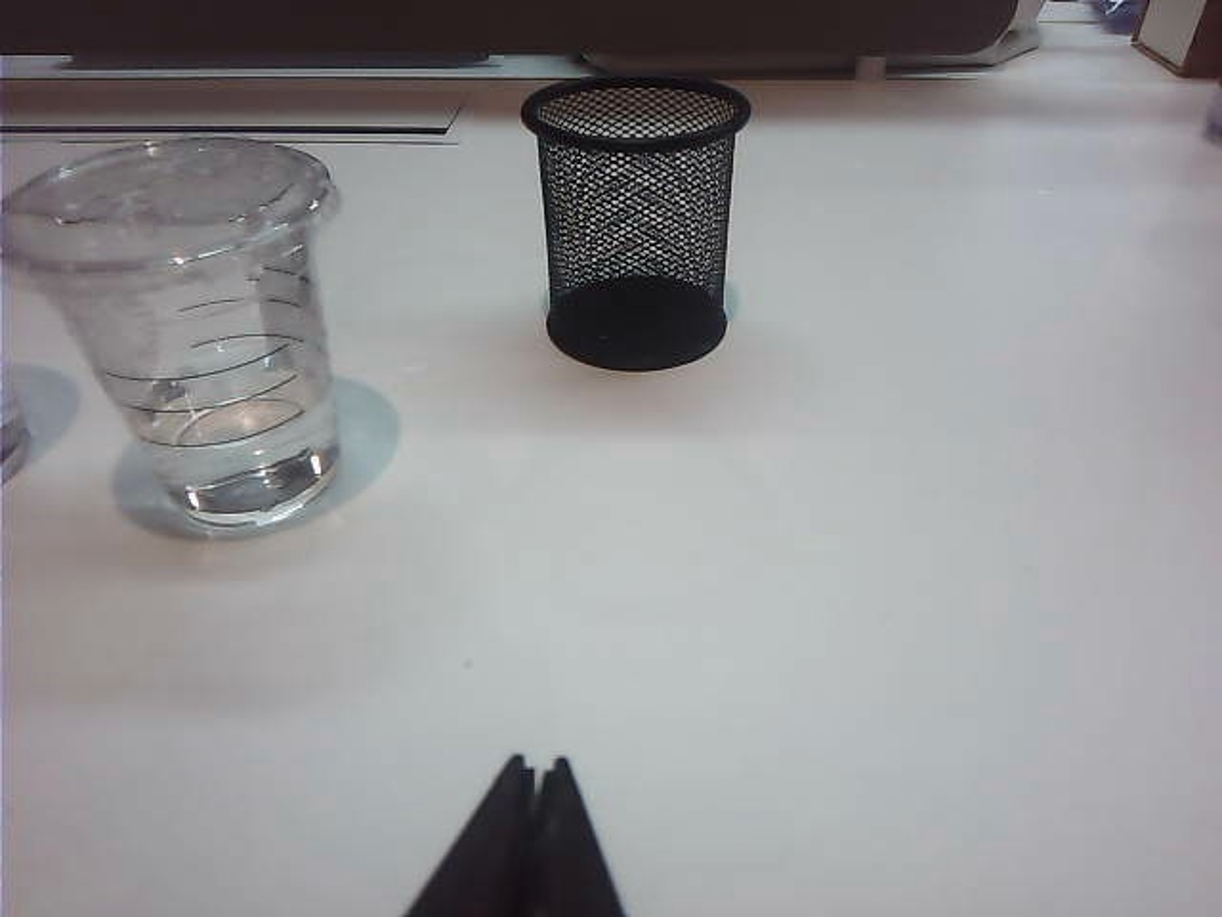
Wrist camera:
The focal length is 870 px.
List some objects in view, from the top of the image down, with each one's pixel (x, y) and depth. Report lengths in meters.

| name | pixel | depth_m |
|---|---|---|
| black mesh pen holder | [636, 172] | 0.329 |
| clear plastic cup | [180, 270] | 0.231 |

